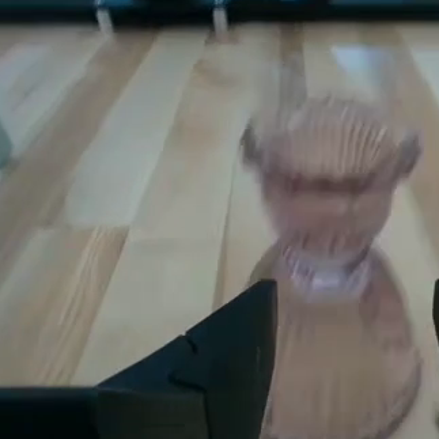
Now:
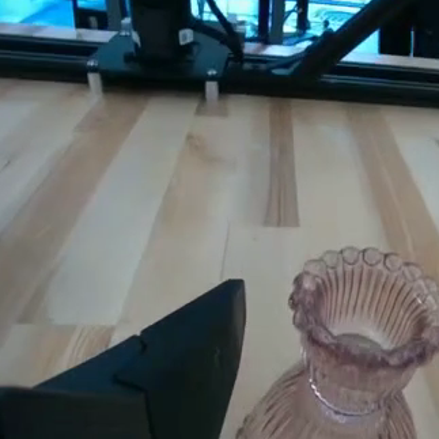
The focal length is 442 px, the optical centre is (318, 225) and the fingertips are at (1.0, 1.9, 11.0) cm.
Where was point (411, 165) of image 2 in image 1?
[429, 77]
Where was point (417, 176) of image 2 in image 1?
[436, 87]
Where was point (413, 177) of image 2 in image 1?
[432, 89]
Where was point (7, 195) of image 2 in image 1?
[26, 122]
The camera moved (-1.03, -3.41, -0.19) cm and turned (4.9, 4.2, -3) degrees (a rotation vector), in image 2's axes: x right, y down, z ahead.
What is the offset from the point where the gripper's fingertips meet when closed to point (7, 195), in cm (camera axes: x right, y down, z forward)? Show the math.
Match in image 1: (26, 122)
Lens distortion: small
Corrected for the turn = (26, 122) rotated by (-4.9, -4.2, 3) degrees = (-12, 140)
Disparity in y = 140 - 195 = -55 px
Pixels from centre = 140 - 225 = -85 px
Depth = (focal length * move down - pixels from centre * move ahead) / disparity = (442 * (-3.41) - (-85) * (-0.19)) / (-55) = (-1507.22 - 16.15) / (-55) = -1523.37 / (-55) = 27.7 cm
Right of the camera: about -19.7 cm
Down from the camera: about -1.9 cm
Offset = (right, down, depth) - fingertips = (-19.7, -1.9, 27.7) - (1.0, 1.9, 11.0) = (-20.7, -3.8, 16.7) cm
Would closing now pinch that exact spot? no
